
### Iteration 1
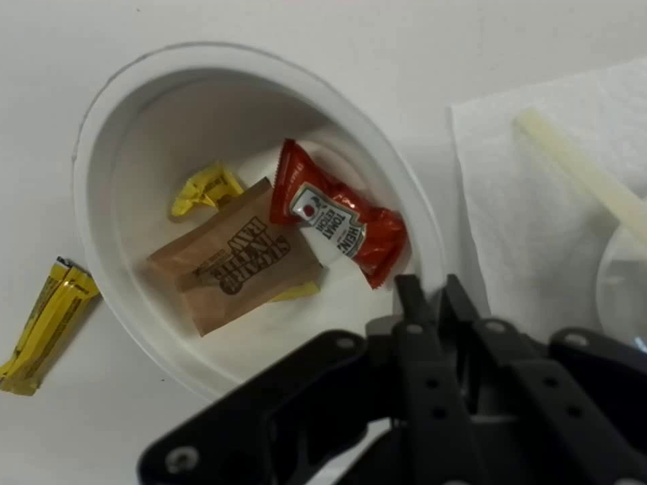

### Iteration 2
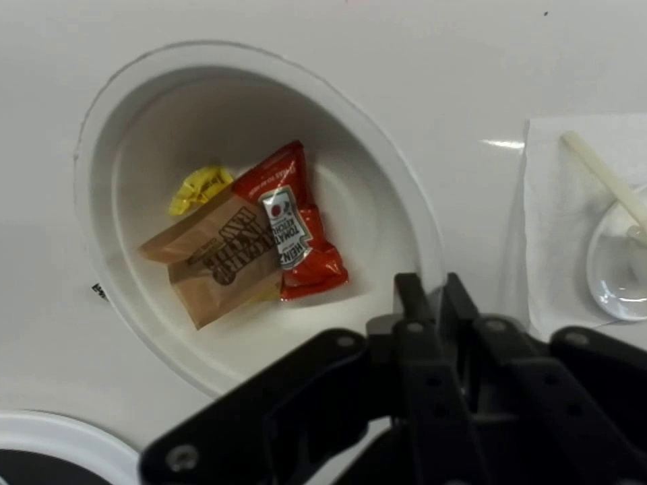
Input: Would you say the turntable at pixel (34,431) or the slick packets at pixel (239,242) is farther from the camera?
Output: Between the turntable at pixel (34,431) and the slick packets at pixel (239,242), the greater distance from the camera belongs to the turntable.
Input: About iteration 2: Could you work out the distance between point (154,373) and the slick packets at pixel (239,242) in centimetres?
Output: Measured in 3D, the distance from point (154,373) to the slick packets at pixel (239,242) is 18.5 centimeters.
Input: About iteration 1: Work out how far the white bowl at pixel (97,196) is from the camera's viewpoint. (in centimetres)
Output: The depth of the white bowl at pixel (97,196) is 21.1 centimeters.
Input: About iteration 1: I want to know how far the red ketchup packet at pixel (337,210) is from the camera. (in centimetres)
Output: The camera's distance to the red ketchup packet at pixel (337,210) comes out to 20.3 centimeters.
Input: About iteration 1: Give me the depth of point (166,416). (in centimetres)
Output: In camera coordinates, point (166,416) has a depth of 32.6 centimeters.
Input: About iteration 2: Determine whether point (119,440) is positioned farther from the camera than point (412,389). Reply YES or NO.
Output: YES.
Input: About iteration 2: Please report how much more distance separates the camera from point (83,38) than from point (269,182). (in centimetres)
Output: The front-to-back separation from point (269,182) back to point (83,38) is 7.1 centimeters.
